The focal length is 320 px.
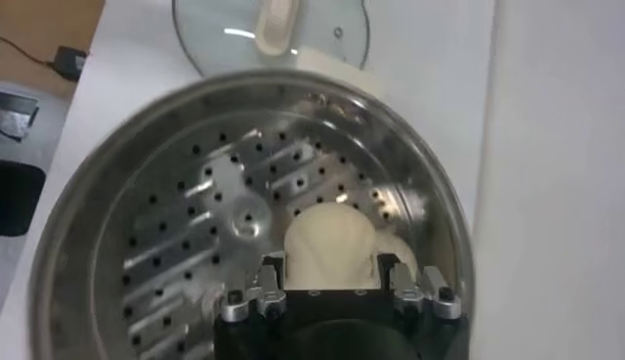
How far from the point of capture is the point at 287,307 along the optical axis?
0.15 m

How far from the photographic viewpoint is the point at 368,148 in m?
0.29

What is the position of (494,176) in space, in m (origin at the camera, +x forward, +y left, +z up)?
(0.494, -0.274, 0.011)

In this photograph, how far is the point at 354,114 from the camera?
262 mm

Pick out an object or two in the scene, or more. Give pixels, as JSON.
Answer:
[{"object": "smooth baozi", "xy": [328, 245]}]

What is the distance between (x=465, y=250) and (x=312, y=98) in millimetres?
162

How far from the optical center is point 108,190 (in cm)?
23.0

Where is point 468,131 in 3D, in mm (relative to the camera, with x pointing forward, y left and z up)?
(492, -232, 79)

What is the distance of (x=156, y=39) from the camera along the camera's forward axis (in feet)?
1.40

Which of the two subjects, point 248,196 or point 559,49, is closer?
point 248,196

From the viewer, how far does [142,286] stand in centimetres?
25.0

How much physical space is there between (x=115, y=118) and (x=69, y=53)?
2.758 feet

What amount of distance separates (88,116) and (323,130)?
30.2 cm

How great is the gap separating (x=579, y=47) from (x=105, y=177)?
22.38 inches

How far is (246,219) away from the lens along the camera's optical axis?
27.8 cm

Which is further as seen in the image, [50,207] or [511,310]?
[511,310]

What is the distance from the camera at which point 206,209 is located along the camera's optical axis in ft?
0.89

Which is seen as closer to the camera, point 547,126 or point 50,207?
point 50,207
